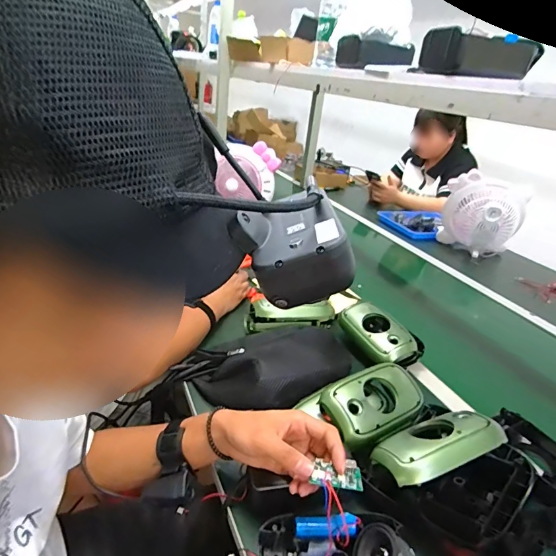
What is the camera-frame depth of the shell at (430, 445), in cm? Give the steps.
Edge pixels: (387, 470), (492, 419)
Actual size across the line of sight ≈ 14.5 cm
Size in pixels = √((492 - 387)² + (470 - 419)²) = 117 px
Focal length ≈ 400 px
Depth = focal length × actual size / size in pixels = 400 × 14.5 / 117 = 49.6 cm
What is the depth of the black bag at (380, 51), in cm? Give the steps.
Edge pixels: (336, 49), (413, 57)
Actual size across the line of sight ≈ 18.3 cm
Size in pixels = √((413 - 336)² + (57 - 49)²) = 77 px
Depth = focal length × actual size / size in pixels = 400 × 18.3 / 77 = 95.1 cm
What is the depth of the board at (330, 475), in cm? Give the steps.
Edge pixels: (309, 478), (363, 485)
Actual size across the line of sight ≈ 5.6 cm
Size in pixels = √((363 - 309)² + (485 - 478)²) = 54 px
Depth = focal length × actual size / size in pixels = 400 × 5.6 / 54 = 41.5 cm
